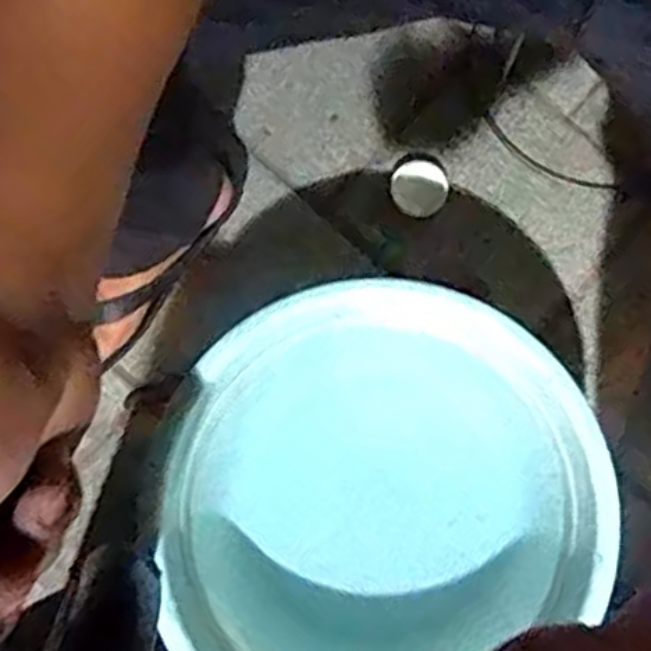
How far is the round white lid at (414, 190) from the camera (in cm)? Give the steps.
Endpoints: (418, 153), (418, 220)
Real span ≈ 7.0 cm
Apparent span = 220 - 153 = 67 px
Focal length ≈ 880 px
Depth = focal length · real span / apparent span = 880 · 7.0 / 67 = 91.9 cm
